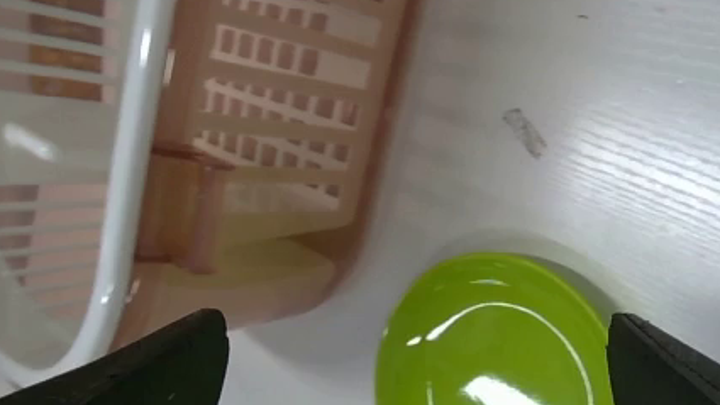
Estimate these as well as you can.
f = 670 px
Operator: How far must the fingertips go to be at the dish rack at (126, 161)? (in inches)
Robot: 6.0 inches.
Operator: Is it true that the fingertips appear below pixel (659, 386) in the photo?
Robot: No.
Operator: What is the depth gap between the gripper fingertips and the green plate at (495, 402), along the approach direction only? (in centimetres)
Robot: 7.1 centimetres.
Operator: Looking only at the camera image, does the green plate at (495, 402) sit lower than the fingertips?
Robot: Yes.
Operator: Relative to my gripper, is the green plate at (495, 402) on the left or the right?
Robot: Right.
